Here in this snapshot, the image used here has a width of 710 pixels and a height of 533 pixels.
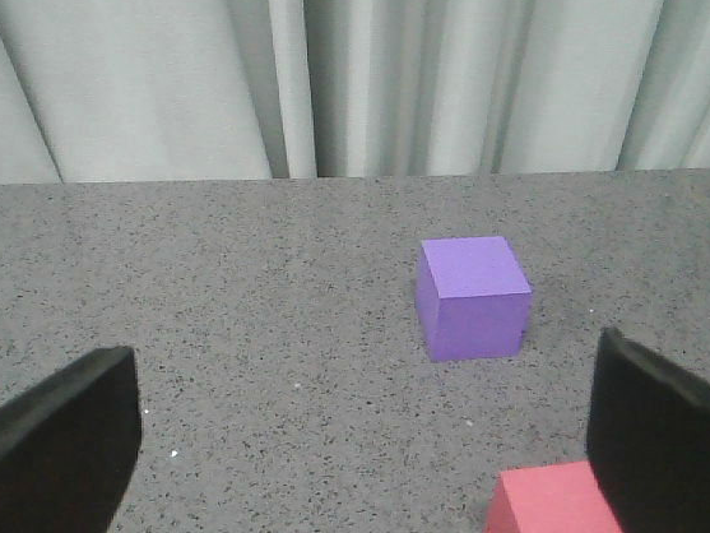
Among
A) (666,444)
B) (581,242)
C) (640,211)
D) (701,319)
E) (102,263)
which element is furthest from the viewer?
(640,211)

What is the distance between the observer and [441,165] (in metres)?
0.62

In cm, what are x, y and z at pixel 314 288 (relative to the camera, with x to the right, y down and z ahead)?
(-3.2, 1.7, 48.5)

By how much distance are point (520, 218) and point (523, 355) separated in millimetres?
168

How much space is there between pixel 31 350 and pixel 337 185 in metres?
0.29

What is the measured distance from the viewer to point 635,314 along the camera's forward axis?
0.47m

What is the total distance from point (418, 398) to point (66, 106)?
0.40 metres

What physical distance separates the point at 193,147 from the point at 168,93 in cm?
5.5

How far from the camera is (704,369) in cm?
43.1

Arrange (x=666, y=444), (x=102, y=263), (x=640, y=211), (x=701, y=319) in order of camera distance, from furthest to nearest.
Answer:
(x=640, y=211), (x=102, y=263), (x=701, y=319), (x=666, y=444)

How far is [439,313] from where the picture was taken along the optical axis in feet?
1.31

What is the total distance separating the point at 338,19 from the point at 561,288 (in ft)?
0.98

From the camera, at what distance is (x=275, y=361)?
1.408 feet

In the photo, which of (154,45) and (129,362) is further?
(154,45)

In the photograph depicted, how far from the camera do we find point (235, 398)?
40.6 centimetres

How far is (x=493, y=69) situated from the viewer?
573 mm

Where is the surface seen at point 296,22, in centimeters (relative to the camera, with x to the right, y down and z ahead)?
(-5.0, -20.7, 52.4)

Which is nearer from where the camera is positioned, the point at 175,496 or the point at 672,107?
the point at 175,496

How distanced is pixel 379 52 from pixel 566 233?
23.1cm

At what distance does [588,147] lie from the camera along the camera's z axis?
24.29 inches

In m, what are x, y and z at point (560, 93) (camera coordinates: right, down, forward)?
(0.195, -0.164, 0.589)

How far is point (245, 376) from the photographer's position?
41.9cm

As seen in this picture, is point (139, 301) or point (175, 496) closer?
point (175, 496)
